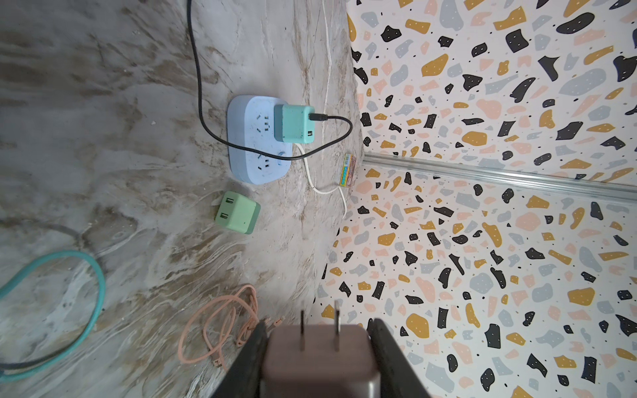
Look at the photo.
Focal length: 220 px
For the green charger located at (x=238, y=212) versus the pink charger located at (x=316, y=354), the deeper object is the green charger.
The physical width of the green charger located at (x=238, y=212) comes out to 4.8 cm.
